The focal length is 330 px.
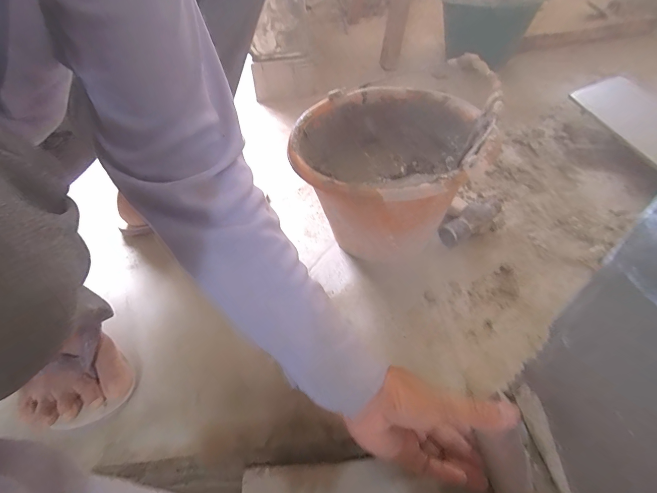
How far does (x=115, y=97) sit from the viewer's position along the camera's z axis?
195 mm

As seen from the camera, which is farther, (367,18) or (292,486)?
(367,18)

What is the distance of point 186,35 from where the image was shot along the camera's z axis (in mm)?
200

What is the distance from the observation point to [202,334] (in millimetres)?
424

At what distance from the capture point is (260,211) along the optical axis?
26.3 cm

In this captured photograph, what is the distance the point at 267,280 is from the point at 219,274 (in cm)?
3.7

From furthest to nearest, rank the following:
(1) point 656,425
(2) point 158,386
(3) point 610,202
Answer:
(3) point 610,202
(2) point 158,386
(1) point 656,425

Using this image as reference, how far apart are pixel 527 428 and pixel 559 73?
1.014 meters

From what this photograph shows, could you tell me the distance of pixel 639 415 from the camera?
0.502 ft

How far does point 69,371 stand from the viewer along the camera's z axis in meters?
0.362

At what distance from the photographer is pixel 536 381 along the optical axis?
0.737ft

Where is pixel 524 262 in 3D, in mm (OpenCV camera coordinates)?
(280, 23, 482)

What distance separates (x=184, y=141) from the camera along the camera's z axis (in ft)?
0.730

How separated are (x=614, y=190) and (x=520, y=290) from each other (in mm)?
300

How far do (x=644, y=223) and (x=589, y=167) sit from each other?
2.001ft

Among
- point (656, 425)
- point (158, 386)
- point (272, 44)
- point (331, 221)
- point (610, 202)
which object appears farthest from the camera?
point (272, 44)

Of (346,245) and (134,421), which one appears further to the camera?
(346,245)

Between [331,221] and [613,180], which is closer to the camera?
[331,221]

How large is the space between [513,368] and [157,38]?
1.461ft

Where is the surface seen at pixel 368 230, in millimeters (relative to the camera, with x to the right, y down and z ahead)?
(50, -21, 420)

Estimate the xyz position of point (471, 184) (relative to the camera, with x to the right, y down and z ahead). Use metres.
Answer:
(0.253, -0.110, 0.592)

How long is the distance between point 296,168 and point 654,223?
30.7cm

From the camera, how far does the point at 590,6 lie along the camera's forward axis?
1.231 meters
